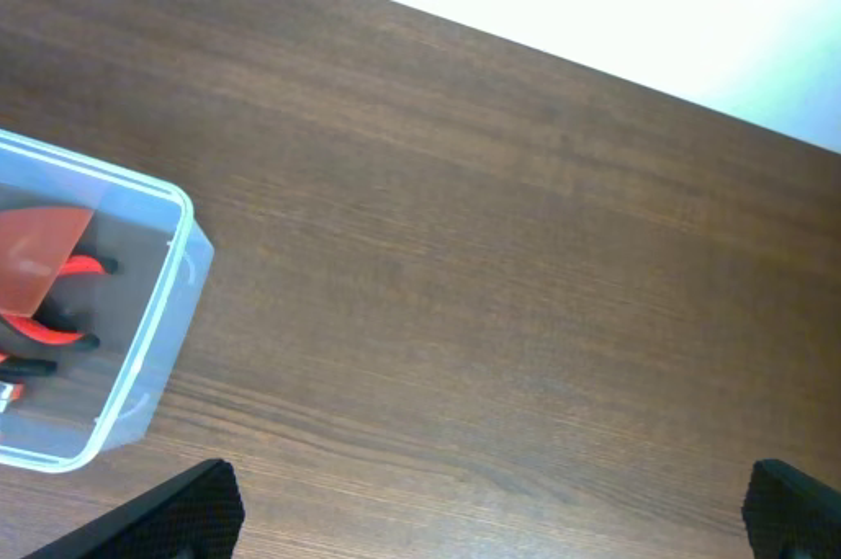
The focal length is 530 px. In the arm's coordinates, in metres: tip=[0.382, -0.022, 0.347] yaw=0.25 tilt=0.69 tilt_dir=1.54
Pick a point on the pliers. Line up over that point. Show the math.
Pliers: pixel (53, 334)
Where the gripper would land: (389, 431)
Gap right in the image ≈ -0.240 m
Gap up in the image ≈ 0.065 m
Image right, in the arm's axes = (cos(yaw), sin(yaw)) = (cos(0.25), sin(0.25)) = (0.969, 0.247)
Image up, in the arm's axes = (-sin(yaw), cos(yaw)) = (-0.247, 0.969)
Move = gap right × image right + gap up × image up = -0.240 × (0.969, 0.247) + 0.065 × (-0.247, 0.969) = (-0.249, 0.004) m
Target = tip + move = (0.382, -0.022) + (-0.249, 0.004) = (0.133, -0.018) m
Distance to move = √((-0.249)² + 0.004²) = 0.249 m
Lined up before moving (within 0.02 m)? 0.249 ≥ 0.02, so no
